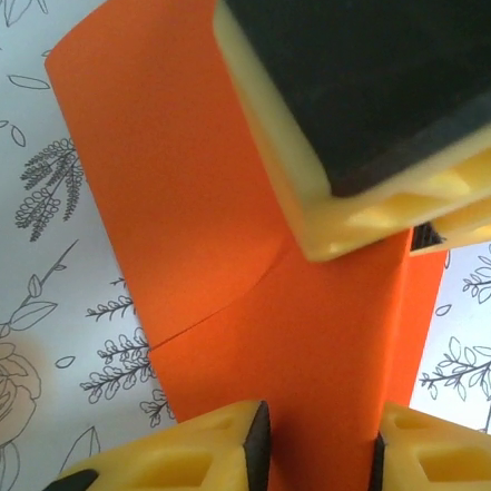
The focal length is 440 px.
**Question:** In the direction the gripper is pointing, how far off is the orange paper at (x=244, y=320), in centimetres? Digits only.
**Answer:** 2.8

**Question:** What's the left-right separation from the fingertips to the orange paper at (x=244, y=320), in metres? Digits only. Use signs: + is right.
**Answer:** -0.018

